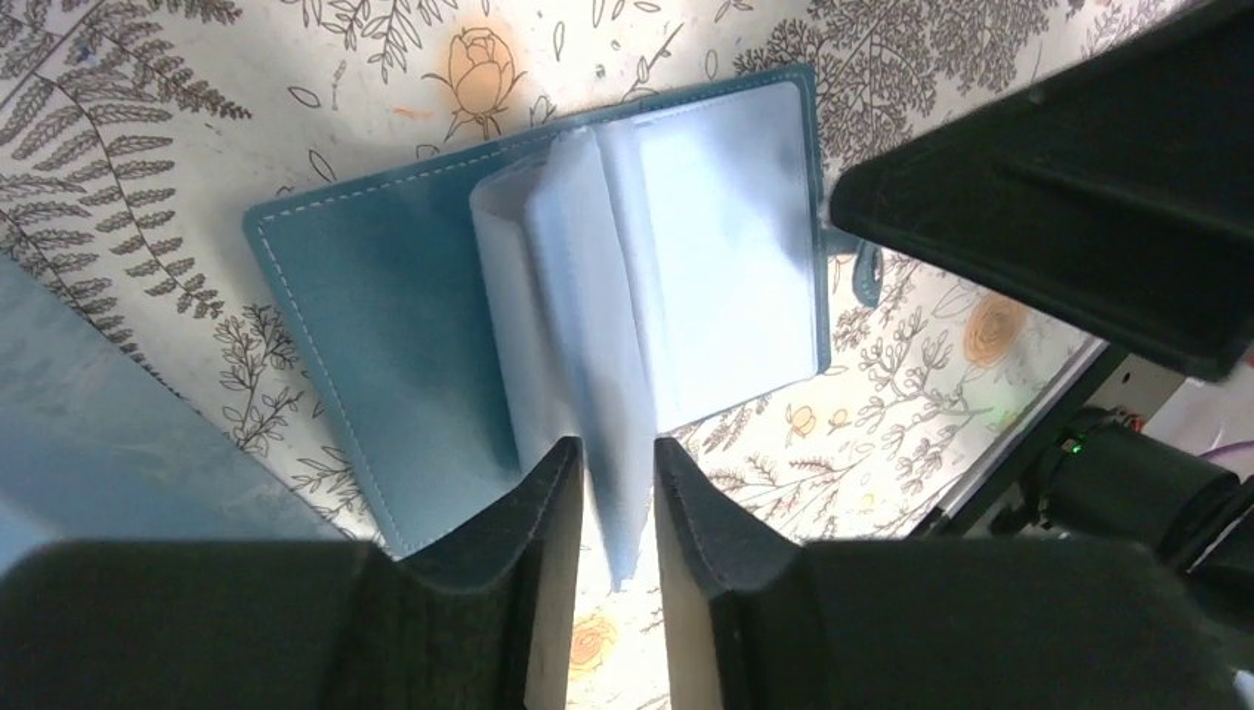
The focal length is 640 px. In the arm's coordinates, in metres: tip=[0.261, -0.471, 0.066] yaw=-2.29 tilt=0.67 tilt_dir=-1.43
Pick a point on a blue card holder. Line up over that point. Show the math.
Blue card holder: at (363, 243)
Spot straight below the gripper: (615, 436)
Gap right in the image: about -0.045 m
Gap up in the image: about 0.043 m
Image right, in the arm's axes = (cos(yaw), sin(yaw)) = (cos(-2.29), sin(-2.29)) = (-0.659, -0.752)
Image up, in the arm's axes = (-sin(yaw), cos(yaw)) = (0.752, -0.659)
Move = gap right * image right + gap up * image up = -0.045 * (-0.659, -0.752) + 0.043 * (0.752, -0.659) = (0.062, 0.006) m
Target = tip + move = (0.261, -0.471) + (0.062, 0.006) = (0.323, -0.465) m
Distance to move = sqrt(0.062^2 + 0.006^2) = 0.062 m
Lined up already (within 0.02 m)? 0.062 >= 0.02, so no
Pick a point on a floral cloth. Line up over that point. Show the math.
Floral cloth: at (190, 107)
Spot straight below the gripper: (615, 436)
Gap right in the image: about -0.075 m
Gap up in the image: about 0.074 m
Image right, in the arm's axes = (cos(yaw), sin(yaw)) = (cos(-2.29), sin(-2.29)) = (-0.659, -0.752)
Image up, in the arm's axes = (-sin(yaw), cos(yaw)) = (0.752, -0.659)
Move = gap right * image right + gap up * image up = -0.075 * (-0.659, -0.752) + 0.074 * (0.752, -0.659) = (0.105, 0.008) m
Target = tip + move = (0.261, -0.471) + (0.105, 0.008) = (0.366, -0.463) m
Distance to move = sqrt(0.105^2 + 0.008^2) = 0.105 m
Lined up already (within 0.02 m)? 0.105 >= 0.02, so no
